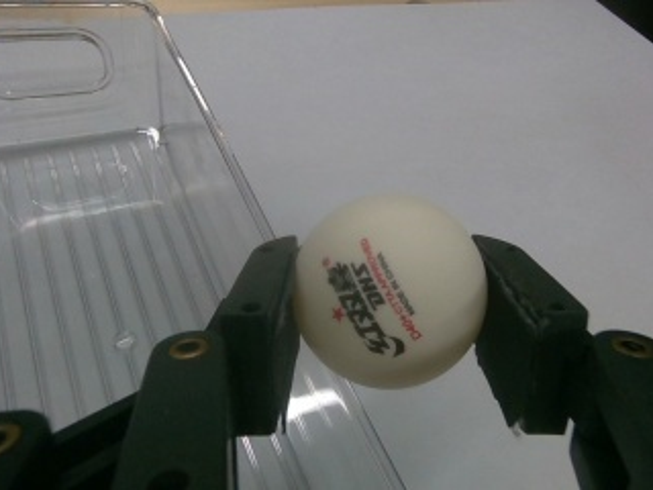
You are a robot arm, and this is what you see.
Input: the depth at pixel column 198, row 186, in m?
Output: approximately 0.239 meters
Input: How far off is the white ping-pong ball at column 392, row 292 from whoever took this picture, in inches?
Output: approximately 2.7 inches
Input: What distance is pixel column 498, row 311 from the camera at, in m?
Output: approximately 0.070 meters
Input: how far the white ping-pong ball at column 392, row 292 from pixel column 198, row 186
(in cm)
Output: approximately 19.2 centimeters
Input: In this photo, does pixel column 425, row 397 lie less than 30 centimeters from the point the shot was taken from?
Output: yep
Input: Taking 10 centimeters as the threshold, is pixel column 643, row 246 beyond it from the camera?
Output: yep
